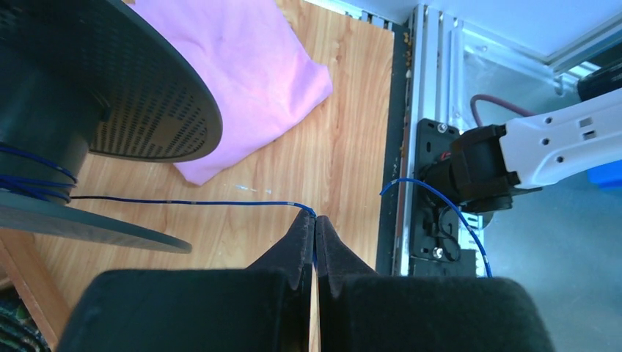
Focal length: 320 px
Prompt: How much depth separates the spot at [62, 127] from the spot at [179, 235]? Roughly is fine. Don't use digits.
Response: twenty centimetres

Prompt: I want to know how far the spot at [71, 256] is from the spot at [62, 127]. Roughly is fine. Don't use digits.
Response: twenty-three centimetres

Prompt: What depth does the camera see the spot at [122, 115] at? Roughly is fine. Don't use digits.
Response: sixteen centimetres

Prompt: Am I right that the spot at [579, 143] is closer to the camera than the spot at [436, 155], or not? Reply YES or NO.
Response: YES

